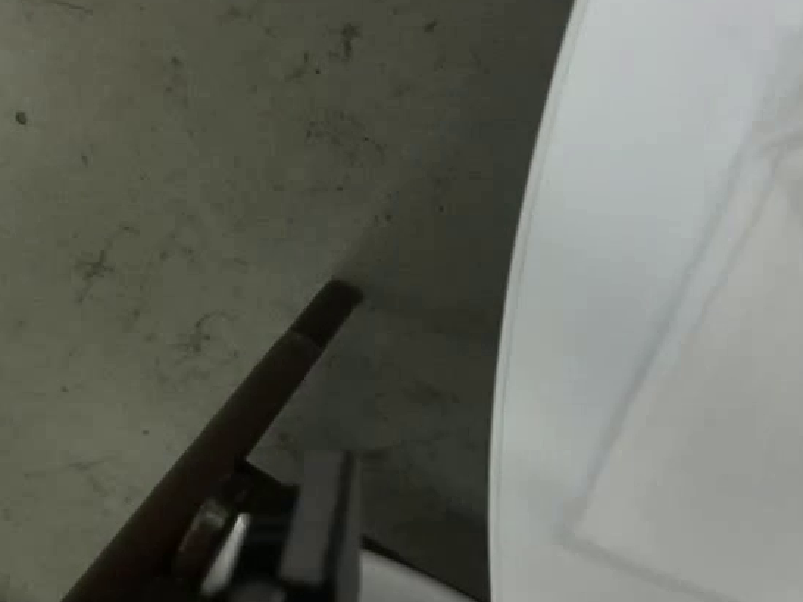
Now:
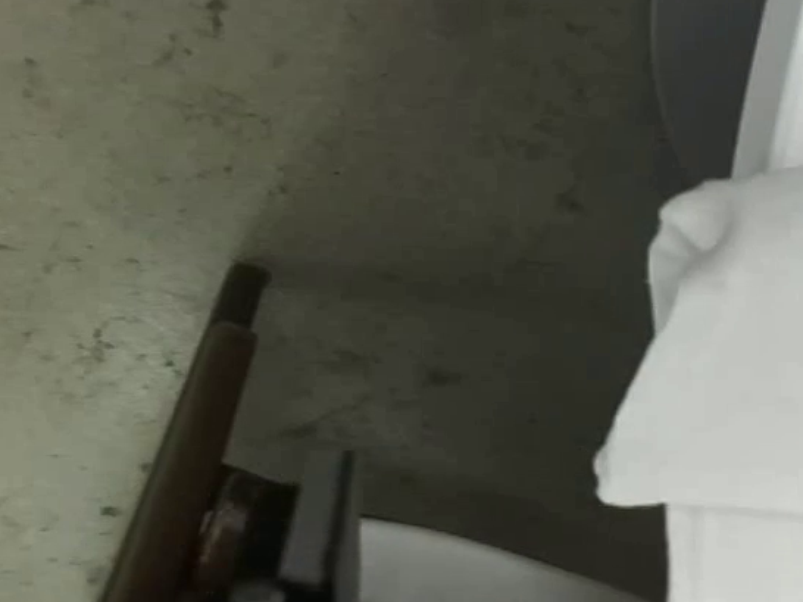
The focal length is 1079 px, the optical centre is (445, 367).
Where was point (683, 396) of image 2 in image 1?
moved
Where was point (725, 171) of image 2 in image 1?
out of view
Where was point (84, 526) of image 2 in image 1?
hidden
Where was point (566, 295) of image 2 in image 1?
hidden
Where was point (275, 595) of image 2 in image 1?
on the gripper
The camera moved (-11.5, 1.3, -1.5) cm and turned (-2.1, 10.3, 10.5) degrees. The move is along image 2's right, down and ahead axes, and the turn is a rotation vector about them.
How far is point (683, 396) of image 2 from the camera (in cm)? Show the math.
Same point in image 1: it moved, so can't triangulate
Depth by eye ≈ 28.5 cm
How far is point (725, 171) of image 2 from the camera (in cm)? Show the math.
Same point in image 1: out of view, so can't triangulate
Depth by eye ≈ 98.8 cm
